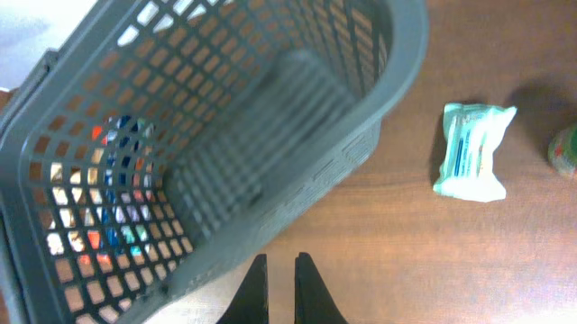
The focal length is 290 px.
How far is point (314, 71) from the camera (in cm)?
47.7
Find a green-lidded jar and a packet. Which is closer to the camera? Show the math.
Green-lidded jar: pixel (563, 144), depth ~ 32.0 cm
Packet: pixel (475, 122), depth ~ 36.2 cm
Compare the depths: 32.0 < 36.2
Closer to the camera: green-lidded jar
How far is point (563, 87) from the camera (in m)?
0.365
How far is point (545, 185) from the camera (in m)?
0.356
